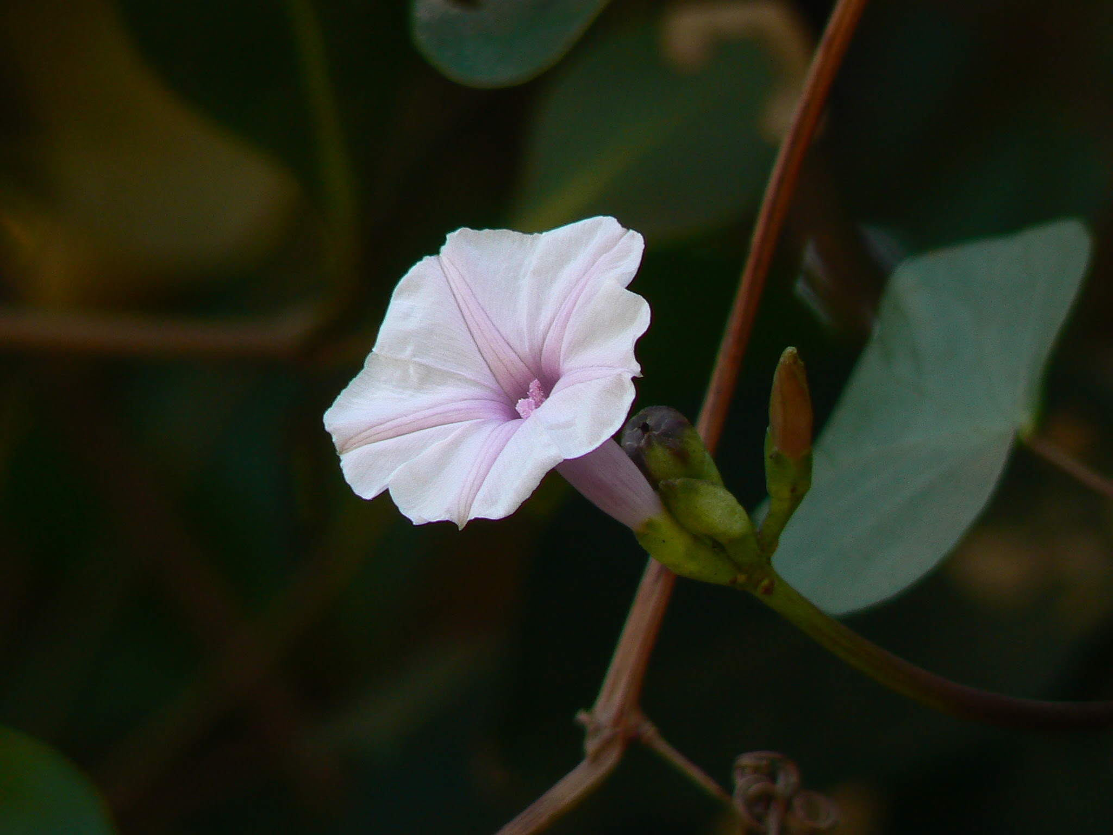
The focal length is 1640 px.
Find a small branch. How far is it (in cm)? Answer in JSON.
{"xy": [681, 761], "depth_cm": 19.3}
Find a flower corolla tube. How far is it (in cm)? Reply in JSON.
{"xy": [502, 378], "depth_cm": 19.2}
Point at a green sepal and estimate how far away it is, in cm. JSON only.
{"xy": [782, 491], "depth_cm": 18.1}
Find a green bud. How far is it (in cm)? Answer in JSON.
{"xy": [787, 448], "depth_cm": 17.9}
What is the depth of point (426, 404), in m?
0.186
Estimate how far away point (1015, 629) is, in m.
0.265
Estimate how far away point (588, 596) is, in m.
0.279
